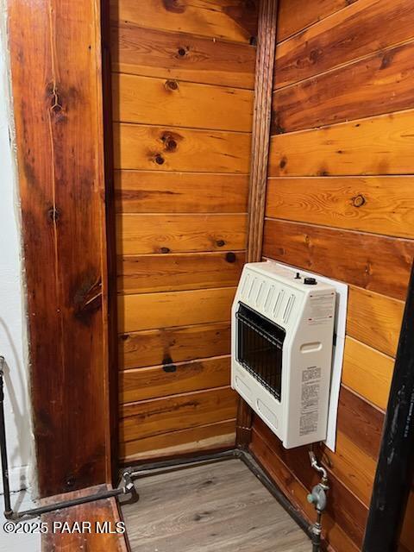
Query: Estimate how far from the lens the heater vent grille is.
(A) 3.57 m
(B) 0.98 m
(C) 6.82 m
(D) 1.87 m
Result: D
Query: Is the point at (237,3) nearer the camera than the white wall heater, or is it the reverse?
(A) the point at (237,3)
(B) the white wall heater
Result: B
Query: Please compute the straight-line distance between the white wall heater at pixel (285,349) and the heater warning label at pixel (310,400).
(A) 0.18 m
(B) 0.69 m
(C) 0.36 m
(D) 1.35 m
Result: A
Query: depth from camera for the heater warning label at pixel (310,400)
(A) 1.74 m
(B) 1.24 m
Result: A
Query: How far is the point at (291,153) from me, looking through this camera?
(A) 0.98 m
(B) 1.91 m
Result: B
